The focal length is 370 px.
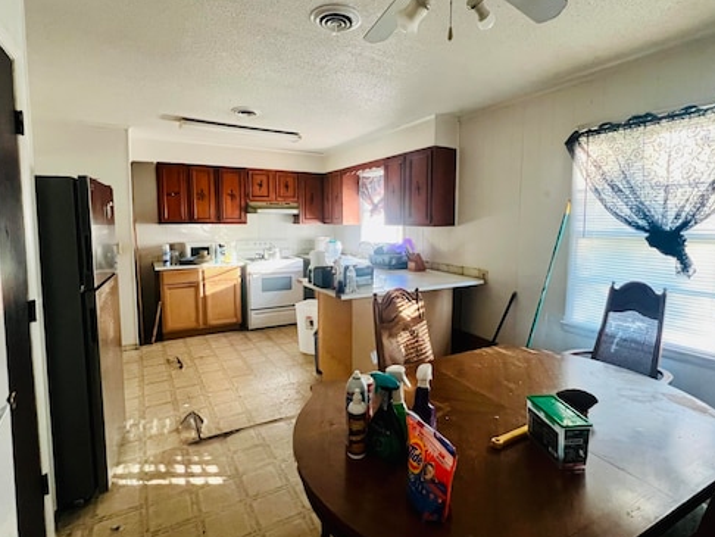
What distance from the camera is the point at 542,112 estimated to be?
2.87 m

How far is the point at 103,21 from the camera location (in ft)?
6.13

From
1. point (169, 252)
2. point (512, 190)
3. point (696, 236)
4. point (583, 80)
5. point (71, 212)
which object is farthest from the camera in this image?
point (169, 252)

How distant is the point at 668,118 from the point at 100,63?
140 inches

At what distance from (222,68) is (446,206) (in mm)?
2263

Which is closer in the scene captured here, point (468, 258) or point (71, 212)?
point (71, 212)

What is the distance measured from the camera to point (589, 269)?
273 cm

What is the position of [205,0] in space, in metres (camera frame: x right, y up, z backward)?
(-0.71, 1.25, -1.69)

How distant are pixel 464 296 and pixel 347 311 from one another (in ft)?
4.50

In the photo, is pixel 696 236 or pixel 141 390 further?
pixel 141 390

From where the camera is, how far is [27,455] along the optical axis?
4.81 ft

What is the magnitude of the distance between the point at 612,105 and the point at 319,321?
9.03 ft

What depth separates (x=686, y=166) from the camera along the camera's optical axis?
212cm

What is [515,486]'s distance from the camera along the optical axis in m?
1.05

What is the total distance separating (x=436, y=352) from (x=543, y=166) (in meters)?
1.88

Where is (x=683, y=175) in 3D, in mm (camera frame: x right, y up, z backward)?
(1893, 545, -2138)

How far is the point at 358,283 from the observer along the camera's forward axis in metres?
2.95

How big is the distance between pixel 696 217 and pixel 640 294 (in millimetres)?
548

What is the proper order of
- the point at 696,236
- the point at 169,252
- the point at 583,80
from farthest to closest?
the point at 169,252
the point at 583,80
the point at 696,236

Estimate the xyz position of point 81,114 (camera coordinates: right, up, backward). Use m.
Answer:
(-2.59, 1.46, -3.45)

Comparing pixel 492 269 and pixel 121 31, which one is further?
pixel 492 269

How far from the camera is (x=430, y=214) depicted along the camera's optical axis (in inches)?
142

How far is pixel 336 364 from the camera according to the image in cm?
315
